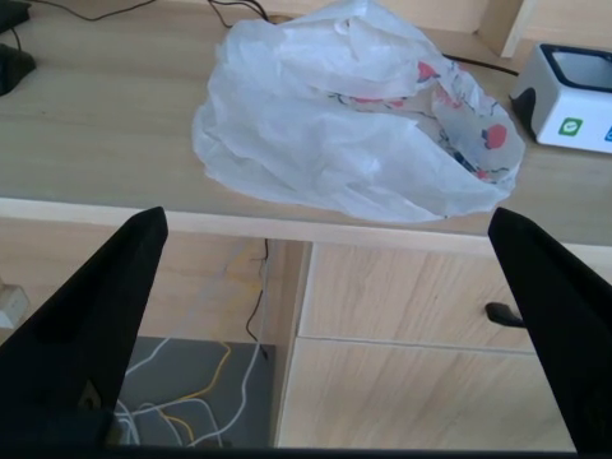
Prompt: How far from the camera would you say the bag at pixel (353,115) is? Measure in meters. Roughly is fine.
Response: Approximately 0.24 m.

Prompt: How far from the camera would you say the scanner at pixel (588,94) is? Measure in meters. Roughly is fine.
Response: Approximately 0.41 m.

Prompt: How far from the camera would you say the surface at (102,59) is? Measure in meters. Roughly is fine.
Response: Approximately 0.50 m.

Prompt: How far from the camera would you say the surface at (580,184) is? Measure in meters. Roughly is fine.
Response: Approximately 0.40 m.

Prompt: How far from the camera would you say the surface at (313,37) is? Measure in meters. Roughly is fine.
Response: Approximately 0.48 m.

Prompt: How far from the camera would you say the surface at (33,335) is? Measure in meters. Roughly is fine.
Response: Approximately 0.08 m.

